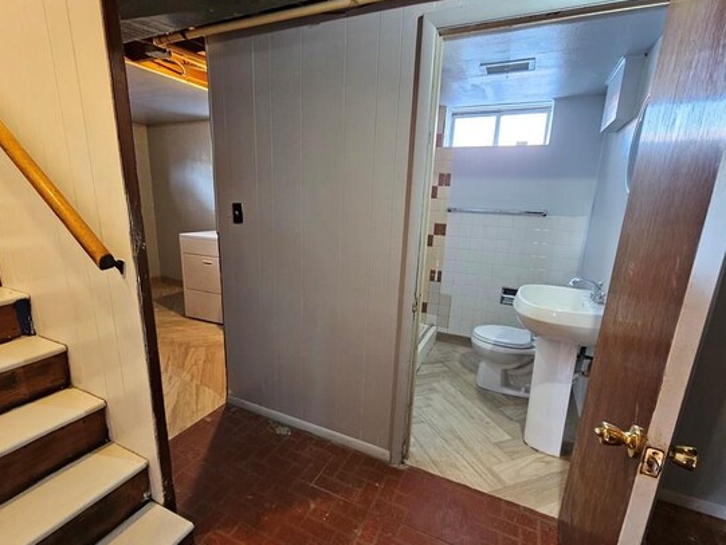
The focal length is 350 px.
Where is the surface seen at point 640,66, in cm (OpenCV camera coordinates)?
(151, -112, 202)

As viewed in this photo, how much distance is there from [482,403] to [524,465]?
1.86 feet

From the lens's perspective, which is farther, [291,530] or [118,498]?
[291,530]

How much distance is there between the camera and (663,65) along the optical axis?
3.33 ft

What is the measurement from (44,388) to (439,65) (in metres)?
1.95

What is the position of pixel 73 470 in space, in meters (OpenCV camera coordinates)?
(-1.00, 0.69, 1.17)

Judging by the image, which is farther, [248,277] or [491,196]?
[491,196]

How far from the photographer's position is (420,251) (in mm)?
1576

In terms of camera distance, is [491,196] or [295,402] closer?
[295,402]

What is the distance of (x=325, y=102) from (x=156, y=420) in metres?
1.46

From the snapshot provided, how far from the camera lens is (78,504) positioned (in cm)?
105

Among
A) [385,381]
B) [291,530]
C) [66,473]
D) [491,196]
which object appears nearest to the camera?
[66,473]

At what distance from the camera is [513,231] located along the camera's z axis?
3052 millimetres

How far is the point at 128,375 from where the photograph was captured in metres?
1.19

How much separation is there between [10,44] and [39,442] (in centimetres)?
128

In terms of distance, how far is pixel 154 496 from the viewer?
128 centimetres

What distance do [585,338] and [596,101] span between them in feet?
6.65

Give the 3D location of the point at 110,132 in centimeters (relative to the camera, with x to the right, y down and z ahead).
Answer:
(-71, -39, 100)

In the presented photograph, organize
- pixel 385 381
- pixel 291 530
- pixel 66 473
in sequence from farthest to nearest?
pixel 385 381, pixel 291 530, pixel 66 473

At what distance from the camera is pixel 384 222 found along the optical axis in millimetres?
1621

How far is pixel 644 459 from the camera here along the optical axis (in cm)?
61

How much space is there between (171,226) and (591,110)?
5.01 metres

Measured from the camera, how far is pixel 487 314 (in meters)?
3.24
